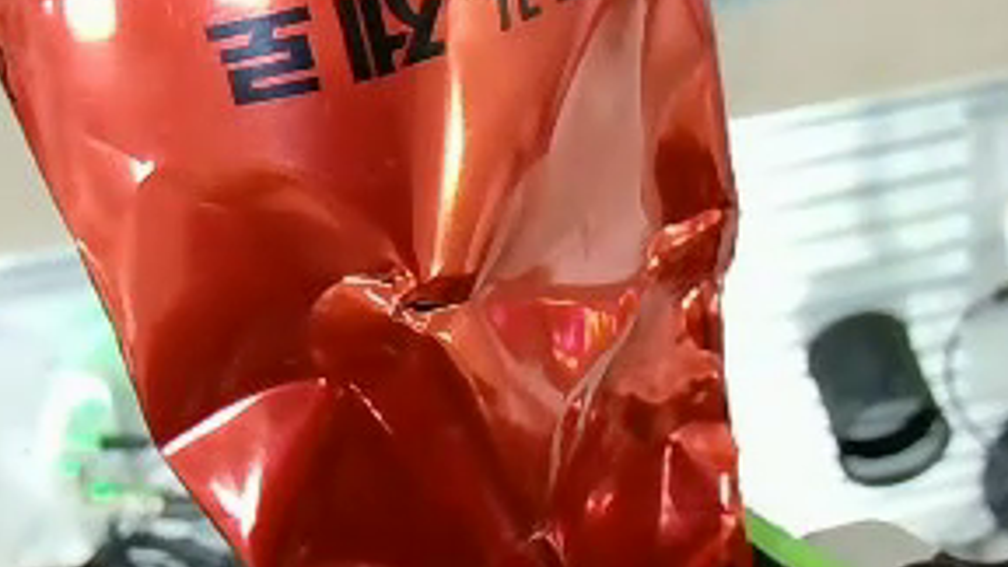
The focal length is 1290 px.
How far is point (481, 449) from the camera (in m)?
0.097
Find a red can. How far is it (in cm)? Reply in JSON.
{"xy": [341, 15], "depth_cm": 8.5}
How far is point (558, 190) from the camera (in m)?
0.096
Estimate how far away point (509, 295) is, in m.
0.095
